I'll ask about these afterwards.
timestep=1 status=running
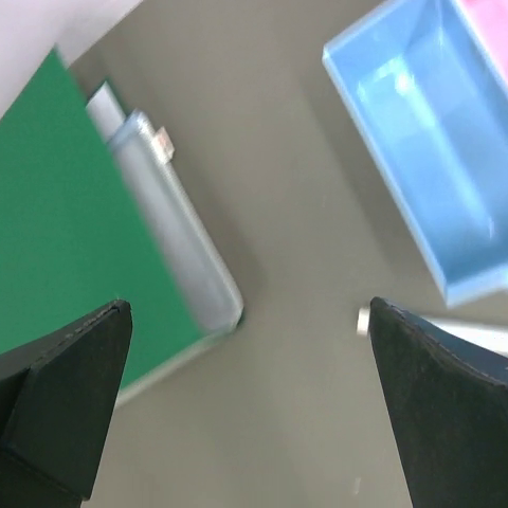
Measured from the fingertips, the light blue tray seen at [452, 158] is 21.7 centimetres away.
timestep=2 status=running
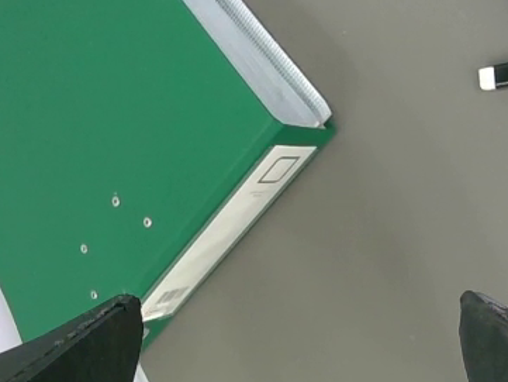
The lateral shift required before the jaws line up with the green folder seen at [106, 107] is 13.3 centimetres to the left.
